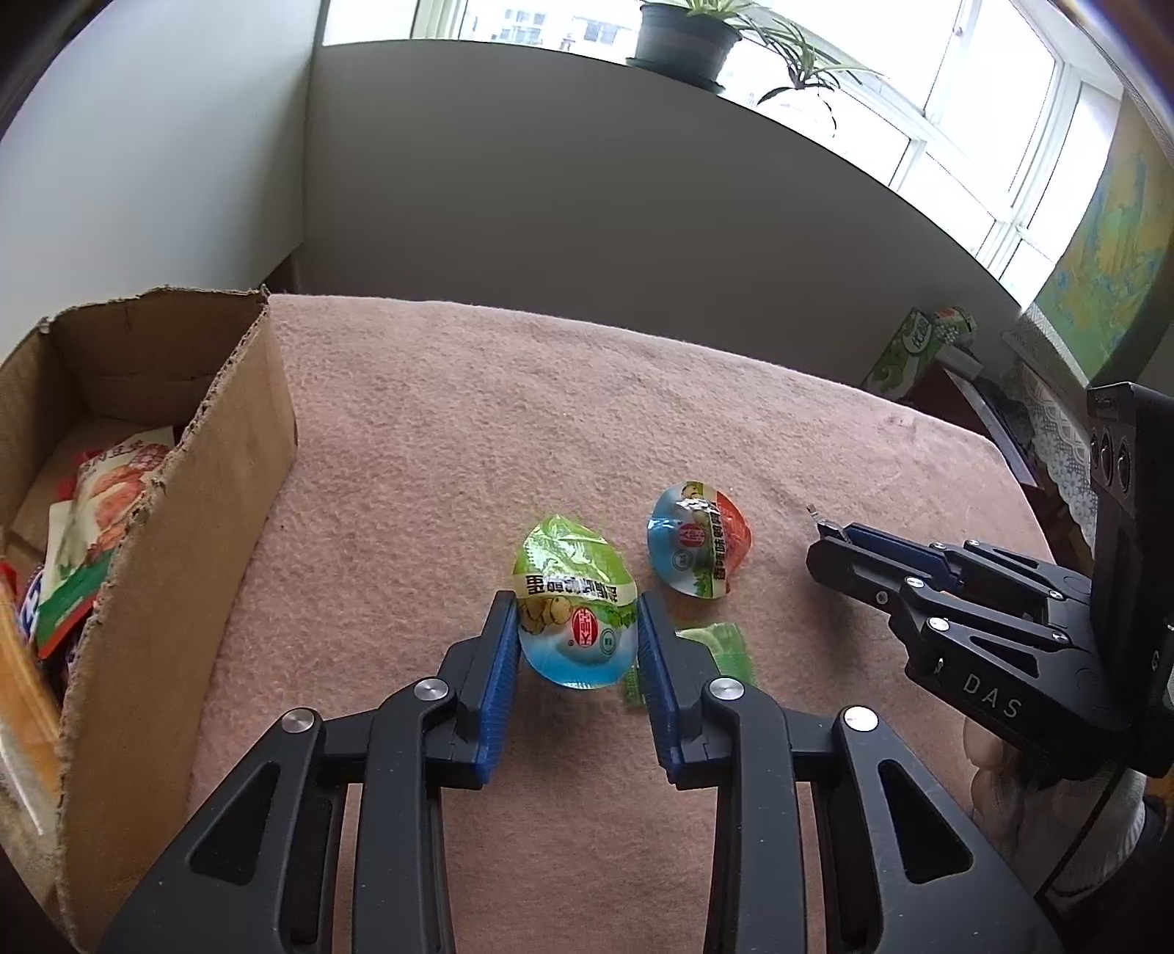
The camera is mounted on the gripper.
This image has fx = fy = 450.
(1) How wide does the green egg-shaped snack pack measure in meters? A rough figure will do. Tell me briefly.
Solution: Around 0.03 meters across.
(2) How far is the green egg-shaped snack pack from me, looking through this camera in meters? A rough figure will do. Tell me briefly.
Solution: Maybe 0.11 meters.
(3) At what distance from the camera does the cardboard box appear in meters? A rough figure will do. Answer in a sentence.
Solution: That's 0.08 meters.
